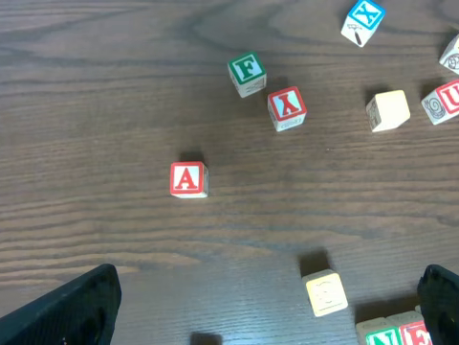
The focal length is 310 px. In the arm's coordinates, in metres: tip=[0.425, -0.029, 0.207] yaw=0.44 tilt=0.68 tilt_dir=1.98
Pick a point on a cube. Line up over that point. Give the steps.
Cube: at (186, 179)
Where the gripper would land: (259, 256)
Offset right in the picture ≈ -0.068 m
Offset up in the picture ≈ 0.069 m
Picture right, in the arm's axes = (cos(yaw), sin(yaw)) = (cos(0.44), sin(0.44)) = (0.905, 0.426)
Picture up, in the arm's axes = (-sin(yaw), cos(yaw)) = (-0.426, 0.905)
Move = offset right × picture right + offset up × picture up = -0.068 × (0.905, 0.426) + 0.069 × (-0.426, 0.905) = (-0.091, 0.033) m
New position = tip + move = (0.425, -0.029) + (-0.091, 0.033) = (0.334, 0.004) m
Distance to move = √((-0.091)² + 0.033²) = 0.097 m
Already lined up (within 0.02 m)? 0.097 ≥ 0.02, so no
